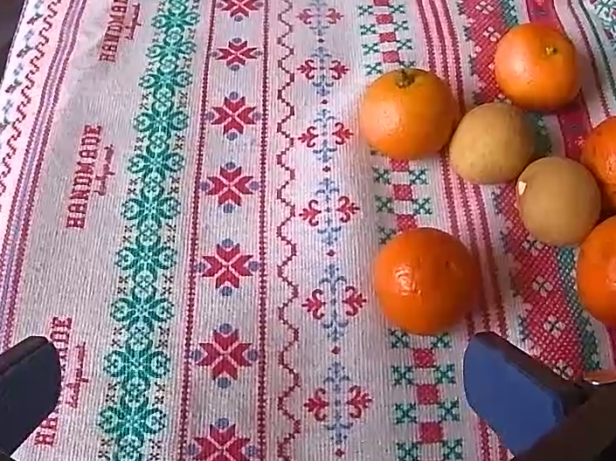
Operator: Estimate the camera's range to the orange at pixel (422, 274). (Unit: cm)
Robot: The depth is 16.9 centimetres.
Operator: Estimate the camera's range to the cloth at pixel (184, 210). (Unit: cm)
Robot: The depth is 20.9 centimetres.
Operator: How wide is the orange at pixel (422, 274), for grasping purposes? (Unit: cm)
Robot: Approximately 3.0 centimetres.
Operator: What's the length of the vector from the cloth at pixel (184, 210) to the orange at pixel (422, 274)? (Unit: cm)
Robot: That's roughly 8.0 centimetres.
